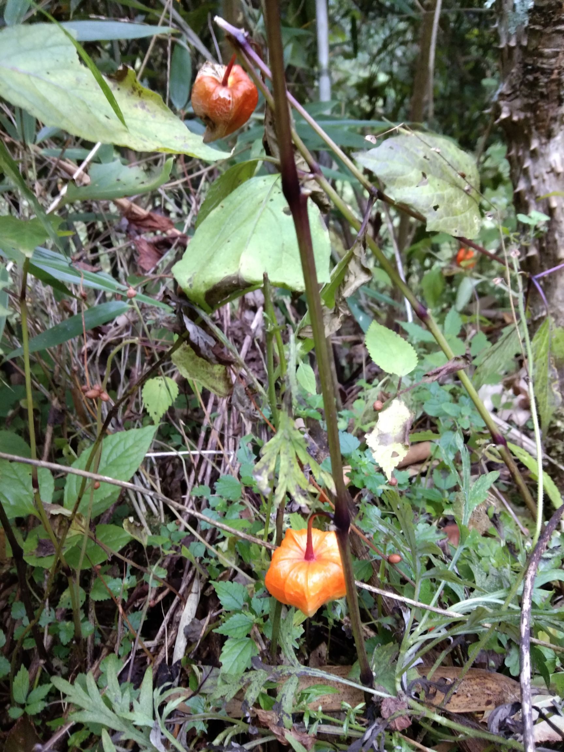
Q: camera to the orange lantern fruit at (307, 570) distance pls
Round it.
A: 29 cm.
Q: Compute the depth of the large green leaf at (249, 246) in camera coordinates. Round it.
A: 28 cm.
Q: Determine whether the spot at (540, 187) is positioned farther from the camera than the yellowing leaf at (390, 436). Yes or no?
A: Yes.
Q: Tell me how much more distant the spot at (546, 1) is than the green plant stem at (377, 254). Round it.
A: 7 cm.
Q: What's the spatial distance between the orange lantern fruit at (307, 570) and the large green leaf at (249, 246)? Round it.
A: 16 cm.
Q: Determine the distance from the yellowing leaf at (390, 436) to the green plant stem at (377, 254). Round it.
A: 11 cm.
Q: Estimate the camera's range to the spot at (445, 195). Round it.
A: 38 cm.
